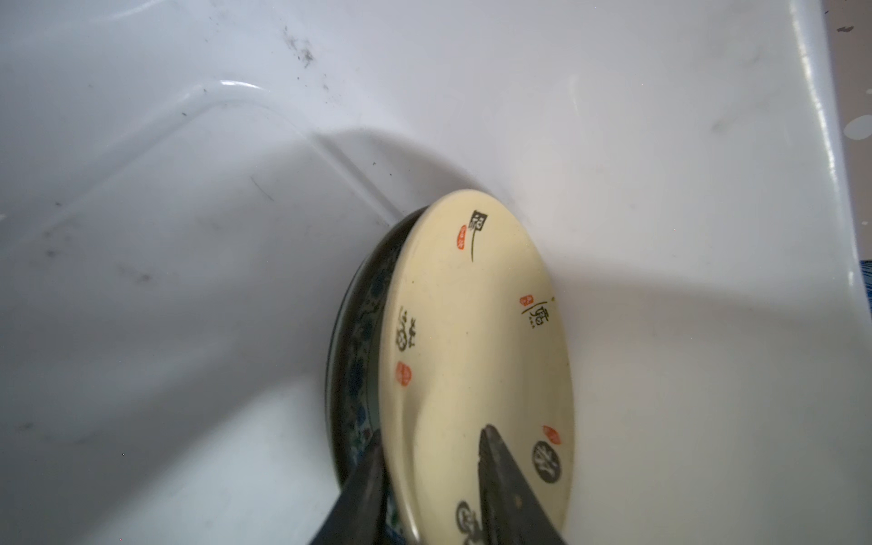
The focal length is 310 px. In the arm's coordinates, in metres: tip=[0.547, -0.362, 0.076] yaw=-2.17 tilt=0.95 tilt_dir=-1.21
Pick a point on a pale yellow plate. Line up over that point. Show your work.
Pale yellow plate: pixel (473, 360)
Going straight down, the gripper lands at: (420, 439)
Gap right in the image ≈ 0.040 m
Gap up in the image ≈ 0.021 m
Image right, in the arm's axes = (cos(yaw), sin(yaw)) = (cos(-2.17), sin(-2.17)) = (-0.564, -0.826)
Image up, in the arm's axes = (-sin(yaw), cos(yaw)) = (0.826, -0.564)
Move = gap right × image right + gap up × image up = 0.040 × (-0.564, -0.826) + 0.021 × (0.826, -0.564) = (-0.005, -0.045) m
Target = tip + move = (0.547, -0.362) + (-0.005, -0.045) = (0.542, -0.407) m
Length of the move = √((-0.005)² + (-0.045)²) = 0.045 m
Lined up before the move (within 0.02 m)? 0.045 ≥ 0.02, so no
